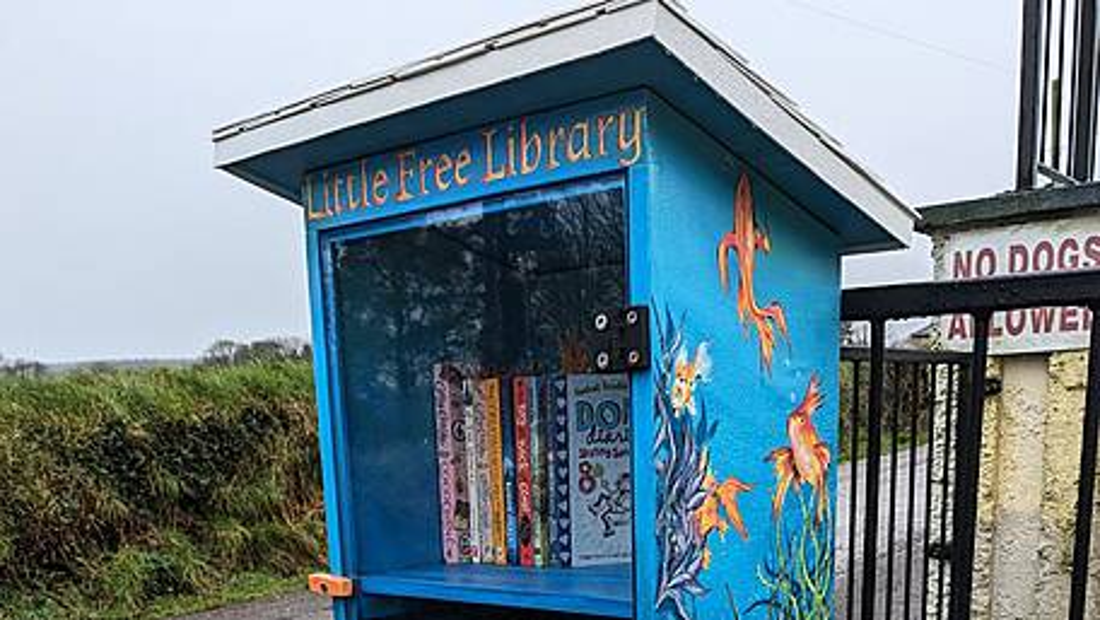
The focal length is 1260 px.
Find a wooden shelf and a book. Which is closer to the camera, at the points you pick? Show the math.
Wooden shelf: pixel (512, 587), depth ≈ 118.3 cm
Book: pixel (449, 459), depth ≈ 136.3 cm
Comparison: 118.3 < 136.3
Answer: wooden shelf
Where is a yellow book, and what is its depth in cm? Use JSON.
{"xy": [495, 469], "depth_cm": 133.5}
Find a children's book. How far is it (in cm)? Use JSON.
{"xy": [599, 469], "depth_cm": 128.9}
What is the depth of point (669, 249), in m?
1.025
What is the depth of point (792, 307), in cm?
114.5
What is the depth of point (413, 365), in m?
1.369
